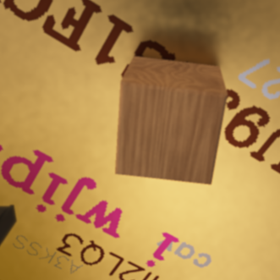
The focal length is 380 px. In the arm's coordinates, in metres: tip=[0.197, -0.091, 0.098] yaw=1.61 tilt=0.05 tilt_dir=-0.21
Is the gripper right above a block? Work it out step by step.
Block: at (170, 120)
Going straight down, the gripper lands at: (183, 125)
Offset right in the picture ≈ -0.005 m
Offset up in the picture ≈ 0.002 m
Picture right, in the arm's axes = (cos(yaw), sin(yaw)) = (cos(1.61), sin(1.61)) = (-0.039, 0.999)
Picture up, in the arm's axes = (-sin(yaw), cos(yaw)) = (-0.999, -0.039)
Move = offset right * picture right + offset up * picture up = -0.005 * (-0.039, 0.999) + 0.002 * (-0.999, -0.039) = (-0.002, -0.005) m
Target = tip + move = (0.197, -0.091) + (-0.002, -0.005) = (0.195, -0.096) m
Distance to move = sqrt((-0.002)^2 + (-0.005)^2) = 0.005 m
Lined up (within 0.02 m)? 0.005 < 0.02, so yes
